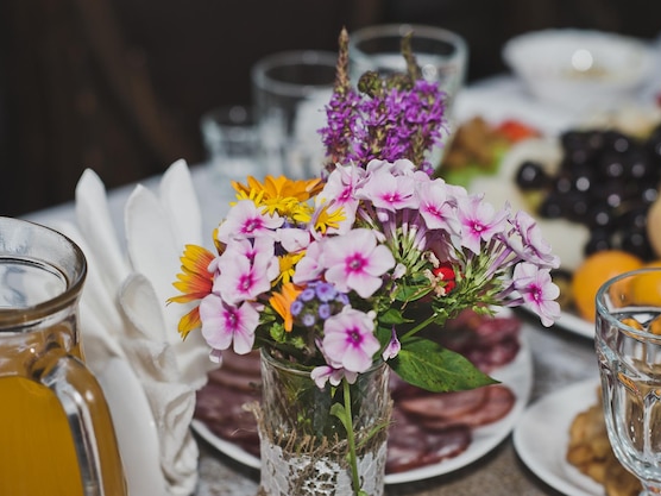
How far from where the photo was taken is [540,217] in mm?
1082

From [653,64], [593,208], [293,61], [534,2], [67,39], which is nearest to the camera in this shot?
[593,208]

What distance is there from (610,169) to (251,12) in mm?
1027

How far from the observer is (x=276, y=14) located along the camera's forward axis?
6.40 feet

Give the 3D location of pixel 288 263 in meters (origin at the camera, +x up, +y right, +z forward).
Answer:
(-0.01, -0.02, 0.53)

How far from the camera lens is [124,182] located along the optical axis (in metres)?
1.92

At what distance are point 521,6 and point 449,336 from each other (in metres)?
1.92

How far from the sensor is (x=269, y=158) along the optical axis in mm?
1190

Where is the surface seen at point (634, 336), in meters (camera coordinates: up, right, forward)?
(-0.05, 0.18, 0.59)

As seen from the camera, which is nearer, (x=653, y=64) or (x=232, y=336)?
(x=232, y=336)

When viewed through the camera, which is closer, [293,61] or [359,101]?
[359,101]

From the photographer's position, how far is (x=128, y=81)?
180 centimetres

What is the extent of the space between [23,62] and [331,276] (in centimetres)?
154

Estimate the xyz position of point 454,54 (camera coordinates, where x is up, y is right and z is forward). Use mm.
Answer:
(221, 142, 1137)

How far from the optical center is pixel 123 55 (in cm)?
176

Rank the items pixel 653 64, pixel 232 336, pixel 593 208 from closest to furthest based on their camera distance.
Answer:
1. pixel 232 336
2. pixel 593 208
3. pixel 653 64

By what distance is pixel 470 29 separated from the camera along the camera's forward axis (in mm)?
2696

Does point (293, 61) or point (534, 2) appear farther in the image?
point (534, 2)

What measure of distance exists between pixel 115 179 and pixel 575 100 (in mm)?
896

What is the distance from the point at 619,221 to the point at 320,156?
325 mm

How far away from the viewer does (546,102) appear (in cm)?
149

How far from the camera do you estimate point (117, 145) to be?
1896mm

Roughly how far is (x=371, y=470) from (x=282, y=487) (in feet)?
0.18
